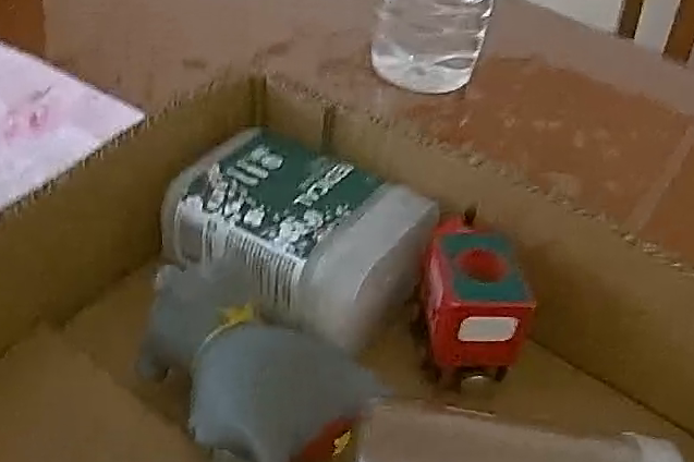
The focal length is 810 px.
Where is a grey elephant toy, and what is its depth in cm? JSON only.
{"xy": [277, 401], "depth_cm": 22.3}
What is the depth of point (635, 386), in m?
0.271
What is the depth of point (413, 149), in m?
0.285
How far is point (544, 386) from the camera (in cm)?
27.9
